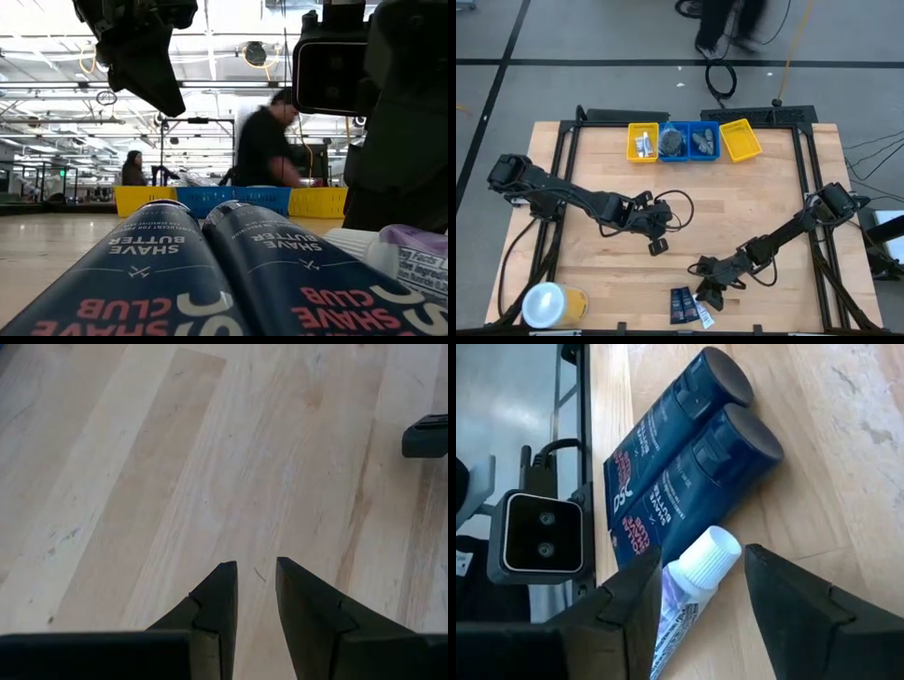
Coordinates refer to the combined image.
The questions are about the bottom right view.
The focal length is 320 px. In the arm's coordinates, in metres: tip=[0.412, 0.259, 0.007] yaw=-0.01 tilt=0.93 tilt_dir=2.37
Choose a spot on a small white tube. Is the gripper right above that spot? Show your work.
Small white tube: at (686, 591)
Going straight down, the gripper lands at: (711, 558)
Gap right in the picture ~ -0.010 m
Gap up in the picture ~ -0.011 m
Picture right, in the arm's axes = (cos(yaw), sin(yaw)) = (cos(-0.01), sin(-0.01)) = (1.000, -0.010)
Picture up, in the arm's axes = (-sin(yaw), cos(yaw)) = (0.010, 1.000)
Move = gap right * picture right + gap up * picture up = -0.010 * (1.000, -0.010) + (-0.011) * (0.010, 1.000) = (-0.010, -0.011) m
New position = tip + move = (0.412, 0.259) + (-0.010, -0.011) = (0.402, 0.248) m
Length of the move = sqrt((-0.010)**2 + (-0.011)**2) = 0.015 m
Lined up (within 0.02 m)? 0.015 < 0.02, so yes
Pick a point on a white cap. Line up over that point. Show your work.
White cap: at (712, 553)
Going straight down, the gripper lands at: (711, 558)
Gap right in the picture ~ 0.000 m
Gap up in the picture ~ 0.002 m
Picture right, in the arm's axes = (cos(yaw), sin(yaw)) = (cos(-0.01), sin(-0.01)) = (1.000, -0.010)
Picture up, in the arm's axes = (-sin(yaw), cos(yaw)) = (0.010, 1.000)
Move = gap right * picture right + gap up * picture up = 0.000 * (1.000, -0.010) + 0.002 * (0.010, 1.000) = (0.000, 0.002) m
New position = tip + move = (0.412, 0.259) + (0.000, 0.002) = (0.412, 0.261) m
Length of the move = sqrt(0.000**2 + 0.002**2) = 0.002 m
Lined up before moving (within 0.02 m)? 0.002 < 0.02, so yes
